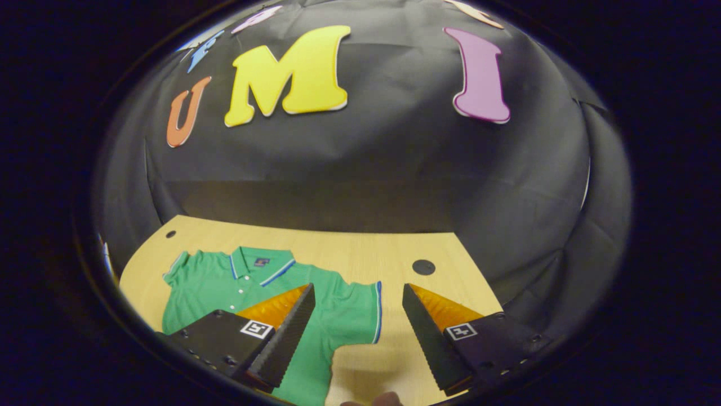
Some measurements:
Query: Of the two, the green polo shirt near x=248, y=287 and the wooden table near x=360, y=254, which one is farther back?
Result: The wooden table
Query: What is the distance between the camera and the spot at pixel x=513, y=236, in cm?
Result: ~41.8 cm
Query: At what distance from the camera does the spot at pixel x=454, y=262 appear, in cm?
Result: ~38.2 cm
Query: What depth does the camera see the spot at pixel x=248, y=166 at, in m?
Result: ~0.378 m
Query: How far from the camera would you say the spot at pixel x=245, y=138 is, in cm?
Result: ~34.7 cm
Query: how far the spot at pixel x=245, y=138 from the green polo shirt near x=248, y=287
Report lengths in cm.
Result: ~38.9 cm
